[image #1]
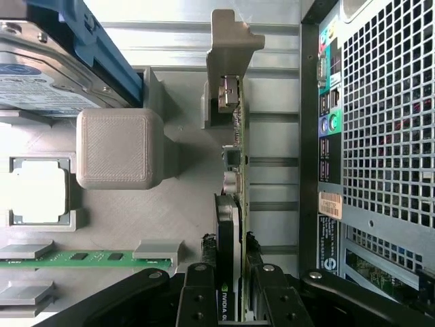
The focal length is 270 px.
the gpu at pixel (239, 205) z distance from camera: 14.7 cm.
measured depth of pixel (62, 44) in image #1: 9.7 cm.
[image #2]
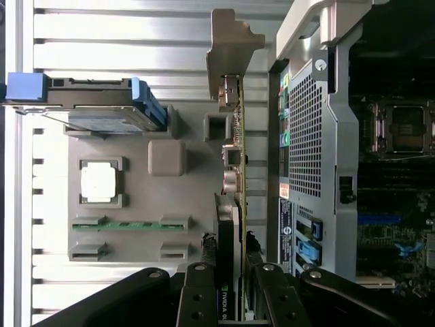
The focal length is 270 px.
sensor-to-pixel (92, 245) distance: 34.2 cm.
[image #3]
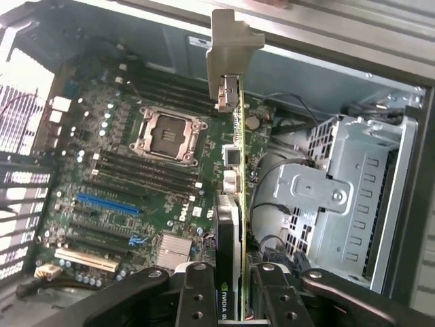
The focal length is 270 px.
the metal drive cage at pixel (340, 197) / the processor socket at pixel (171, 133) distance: 24.1 cm.
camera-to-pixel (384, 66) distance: 25.6 cm.
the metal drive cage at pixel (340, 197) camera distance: 31.2 cm.
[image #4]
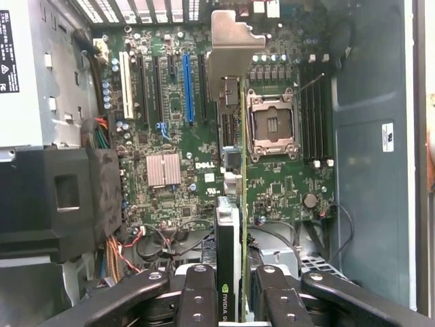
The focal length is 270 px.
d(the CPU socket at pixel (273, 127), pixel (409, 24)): 18.5 cm.
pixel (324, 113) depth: 38.9 cm.
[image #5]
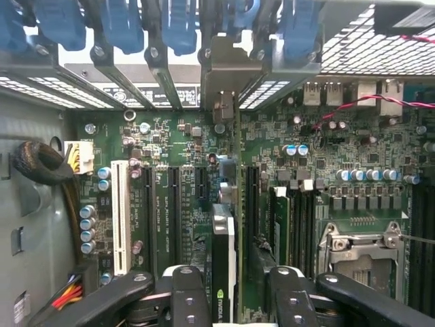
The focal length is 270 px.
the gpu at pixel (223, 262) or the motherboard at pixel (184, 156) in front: The gpu.
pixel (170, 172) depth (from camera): 21.1 cm.
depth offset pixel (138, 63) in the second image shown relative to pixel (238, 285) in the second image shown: 22.5 cm.
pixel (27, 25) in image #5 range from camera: 9.4 cm.
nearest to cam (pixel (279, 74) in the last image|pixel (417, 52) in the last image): Pixel (279, 74) in the last image.
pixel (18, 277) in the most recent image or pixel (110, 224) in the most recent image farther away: Pixel (110, 224) in the most recent image.
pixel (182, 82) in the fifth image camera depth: 20.9 cm.
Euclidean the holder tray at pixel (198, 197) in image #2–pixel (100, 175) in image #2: 12.6 cm.
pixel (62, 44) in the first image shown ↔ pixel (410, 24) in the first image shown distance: 15.2 cm.
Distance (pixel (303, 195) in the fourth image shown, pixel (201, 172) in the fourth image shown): 15.6 cm.
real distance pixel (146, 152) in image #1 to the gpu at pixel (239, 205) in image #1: 7.0 cm.
